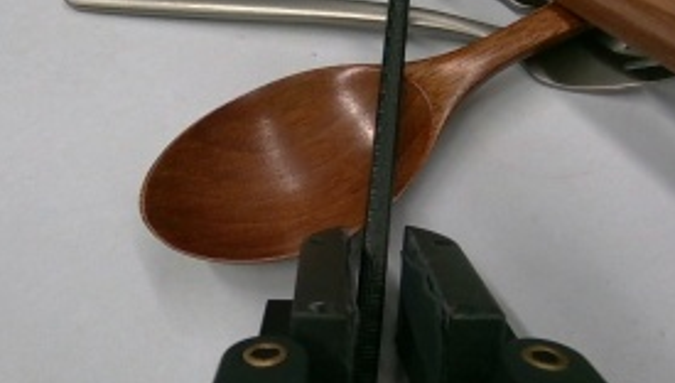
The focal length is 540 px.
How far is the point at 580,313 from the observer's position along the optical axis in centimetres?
10.6

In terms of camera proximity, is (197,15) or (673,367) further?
(197,15)

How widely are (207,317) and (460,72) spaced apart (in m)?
0.08

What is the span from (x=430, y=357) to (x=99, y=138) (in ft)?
0.34

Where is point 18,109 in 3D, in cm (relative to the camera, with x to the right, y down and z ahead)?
(-8.7, -2.2, 14.4)

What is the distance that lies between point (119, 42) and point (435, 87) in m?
0.09

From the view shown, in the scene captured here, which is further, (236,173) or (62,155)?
(62,155)

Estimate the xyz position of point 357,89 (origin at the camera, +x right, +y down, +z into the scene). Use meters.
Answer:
(0.004, -0.023, 0.123)

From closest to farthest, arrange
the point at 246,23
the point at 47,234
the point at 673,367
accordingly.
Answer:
the point at 673,367
the point at 47,234
the point at 246,23

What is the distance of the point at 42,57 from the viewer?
152mm

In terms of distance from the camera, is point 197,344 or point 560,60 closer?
point 197,344

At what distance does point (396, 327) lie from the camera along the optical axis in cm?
9.1

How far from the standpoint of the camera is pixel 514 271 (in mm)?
112

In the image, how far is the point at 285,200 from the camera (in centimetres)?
11.4

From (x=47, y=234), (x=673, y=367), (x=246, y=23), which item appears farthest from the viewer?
(x=246, y=23)

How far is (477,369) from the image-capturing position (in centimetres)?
6.8

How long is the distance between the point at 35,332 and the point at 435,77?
0.10 m

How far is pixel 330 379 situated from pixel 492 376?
0.067ft

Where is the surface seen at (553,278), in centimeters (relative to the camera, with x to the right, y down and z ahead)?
(4.5, 1.8, 11.0)

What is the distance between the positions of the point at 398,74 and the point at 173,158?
5.3 cm

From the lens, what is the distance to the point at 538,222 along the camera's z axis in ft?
0.38

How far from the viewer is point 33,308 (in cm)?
11.6

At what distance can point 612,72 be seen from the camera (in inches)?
5.16
